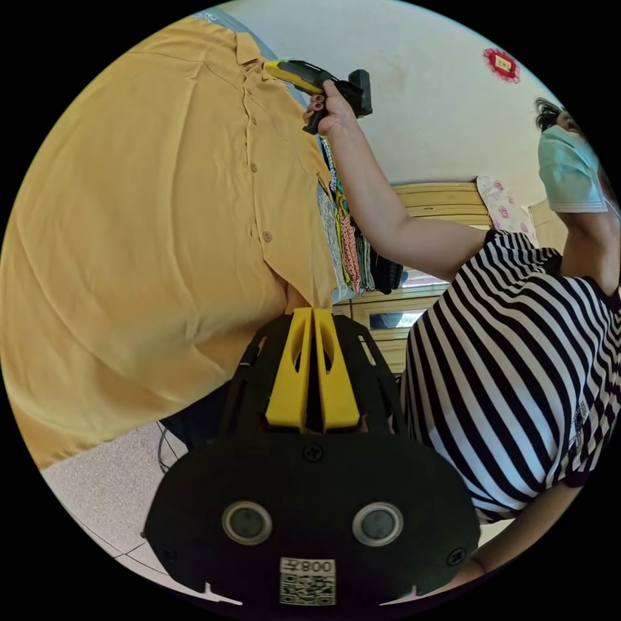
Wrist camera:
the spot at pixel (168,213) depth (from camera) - 10.7 cm
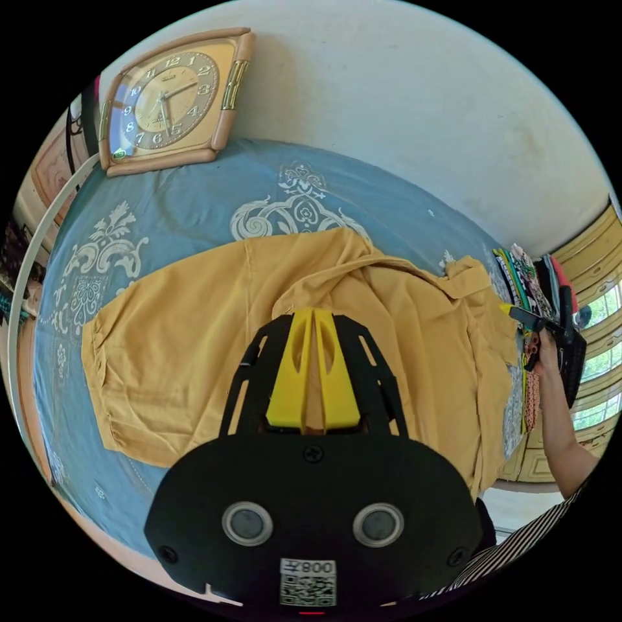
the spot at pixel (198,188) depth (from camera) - 26.7 cm
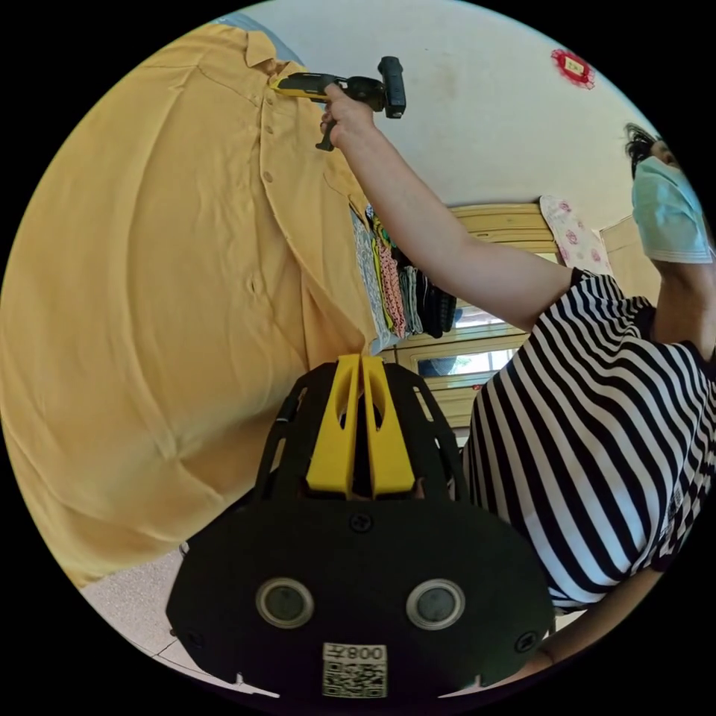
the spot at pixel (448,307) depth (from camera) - 114.8 cm
